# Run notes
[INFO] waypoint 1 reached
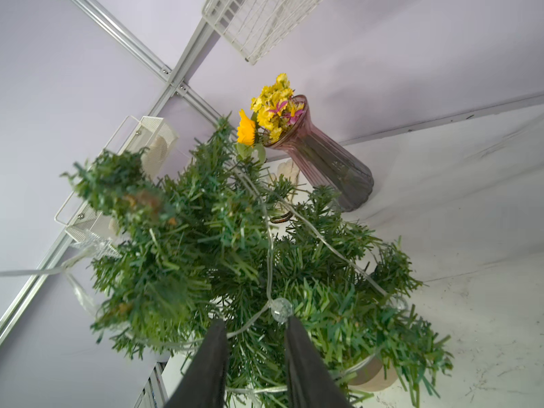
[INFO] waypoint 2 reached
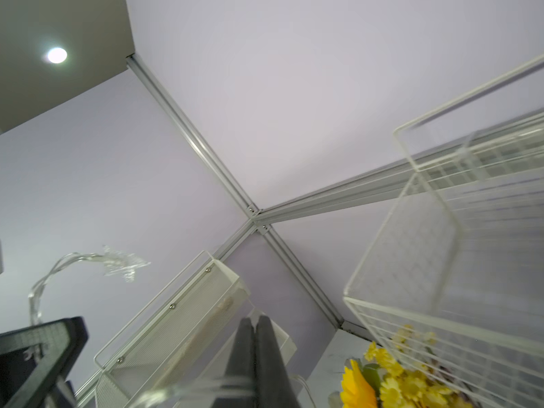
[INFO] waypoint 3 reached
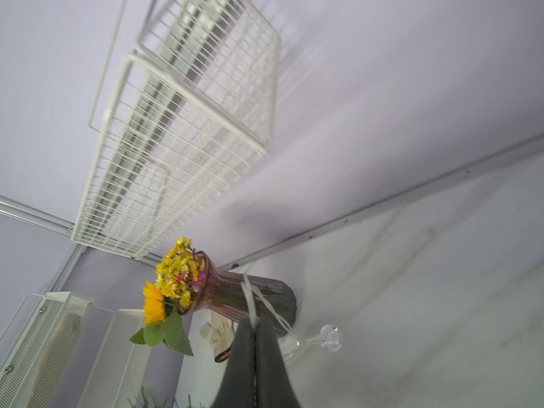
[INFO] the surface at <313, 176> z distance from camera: 41.2 cm
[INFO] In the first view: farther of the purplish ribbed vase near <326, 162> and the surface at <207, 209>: the purplish ribbed vase near <326, 162>
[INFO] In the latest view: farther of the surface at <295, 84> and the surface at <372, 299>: the surface at <372, 299>
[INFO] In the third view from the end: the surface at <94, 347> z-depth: 59.0 cm
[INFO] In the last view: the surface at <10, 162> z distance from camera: 42.5 cm
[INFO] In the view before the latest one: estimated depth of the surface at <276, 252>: 70.3 cm
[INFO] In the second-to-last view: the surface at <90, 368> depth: 47.6 cm
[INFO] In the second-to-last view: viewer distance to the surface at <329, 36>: 24.2 cm
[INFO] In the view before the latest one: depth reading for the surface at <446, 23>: 18.4 cm
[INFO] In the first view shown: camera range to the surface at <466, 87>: 39.2 cm
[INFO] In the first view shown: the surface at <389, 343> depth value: 14.9 cm
